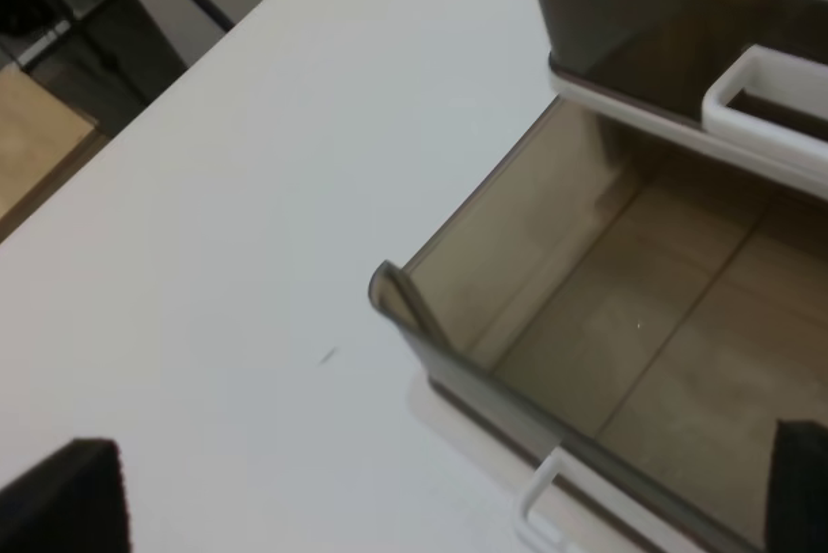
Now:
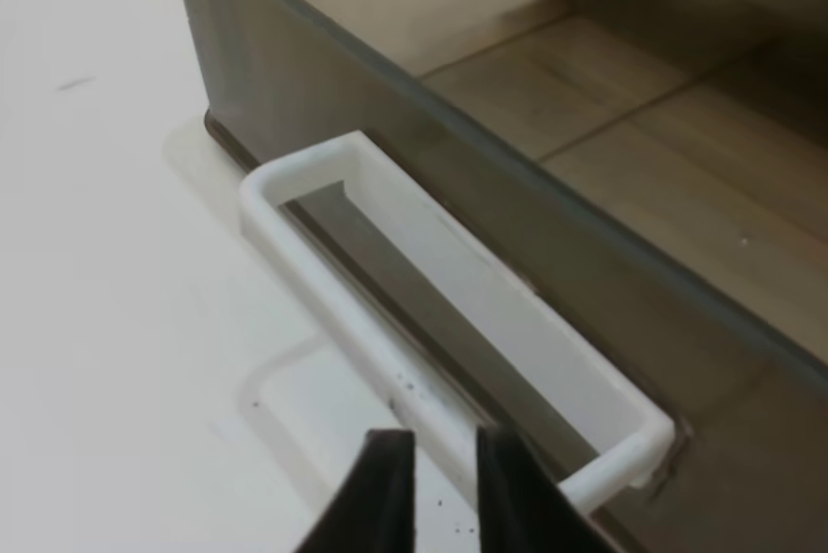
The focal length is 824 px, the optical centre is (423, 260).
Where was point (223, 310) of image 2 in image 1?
[432, 496]
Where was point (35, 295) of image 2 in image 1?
[322, 517]
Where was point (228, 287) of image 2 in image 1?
[429, 478]
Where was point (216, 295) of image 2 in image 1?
[424, 486]
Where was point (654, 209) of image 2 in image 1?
[682, 334]
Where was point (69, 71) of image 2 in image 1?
[268, 335]
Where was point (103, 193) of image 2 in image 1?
[329, 429]
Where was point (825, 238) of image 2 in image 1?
[804, 323]
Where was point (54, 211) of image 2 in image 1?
[307, 452]
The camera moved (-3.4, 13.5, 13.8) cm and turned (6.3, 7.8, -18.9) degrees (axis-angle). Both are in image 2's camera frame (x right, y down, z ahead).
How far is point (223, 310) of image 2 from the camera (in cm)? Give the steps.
Same point in image 1: (432, 496)
Lens distortion: small
Without the rotation = (432, 496) rotated by (-6.3, -7.8, 18.9) degrees = (223, 571)
Shift in y = 571 - 310 = 261 px
Pixels from centre = 571 - 260 = 311 px
Depth = (focal length · move down - pixels from centre · move ahead) / shift = (824 · 13.5 - 311 · 13.8) / 261 = (11124 - 4291.8) / 261 = 6832.2 / 261 = 26.2 cm
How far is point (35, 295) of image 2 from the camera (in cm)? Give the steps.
Same point in image 1: (322, 517)
Lens distortion: small
Without the rotation = (322, 517) rotated by (-6.3, -7.8, 18.9) degrees = (101, 559)
Shift in y = 559 - 295 = 264 px
Pixels from centre = 559 - 260 = 299 px
Depth = (focal length · move down - pixels from centre · move ahead) / shift = (824 · 13.5 - 299 · 13.8) / 264 = (11124 - 4126.2) / 264 = 6997.8 / 264 = 26.5 cm
